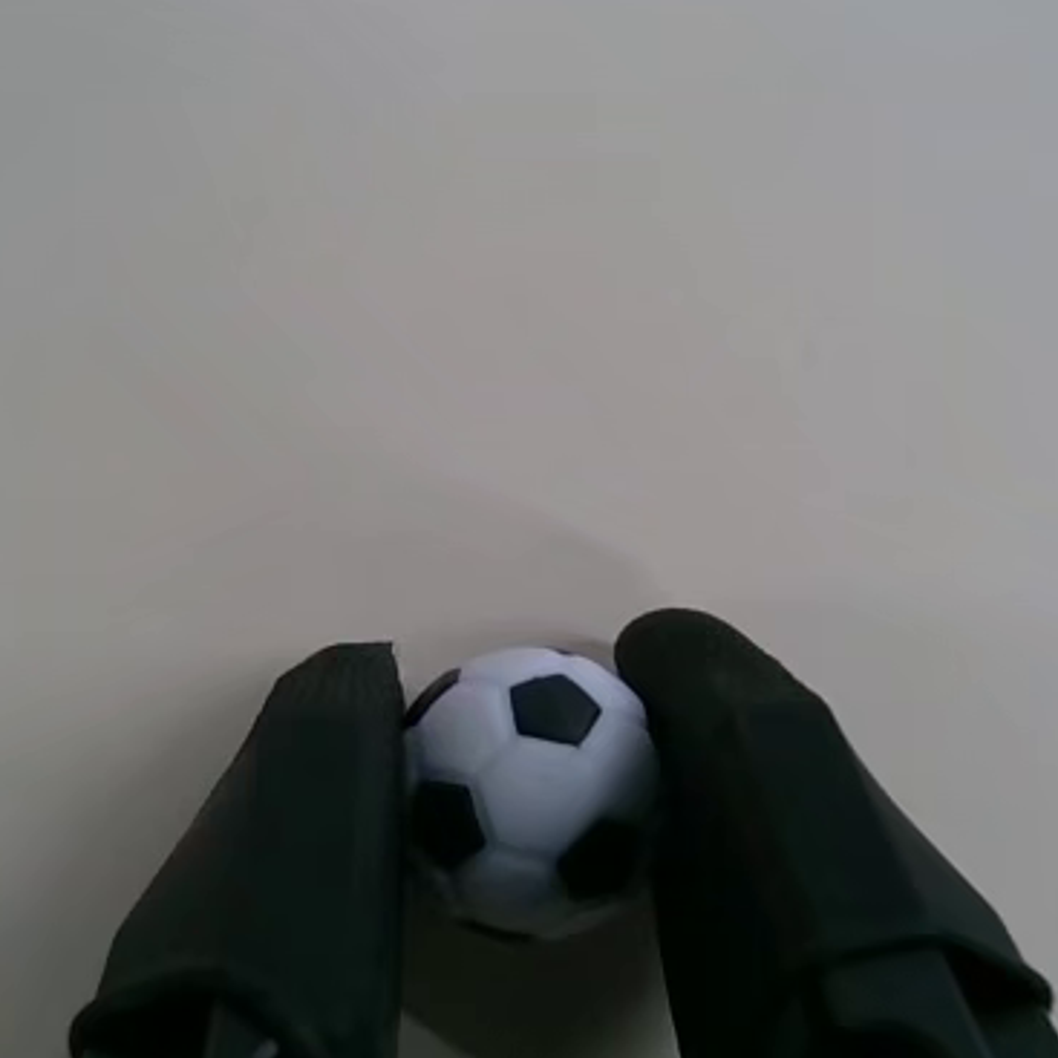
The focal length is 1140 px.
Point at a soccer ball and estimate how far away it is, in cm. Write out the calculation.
Location: (534, 791)
Edges: (531, 647), (531, 938)
Size in the image = 938 - 647 = 291 px
Physical size ≈ 2.1 cm
Depth = focal length * physical size / size in the image = 1140 * 2.1 / 291 = 8.2 cm
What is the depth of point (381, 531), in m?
0.107
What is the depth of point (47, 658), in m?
0.100
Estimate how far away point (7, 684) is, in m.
0.099
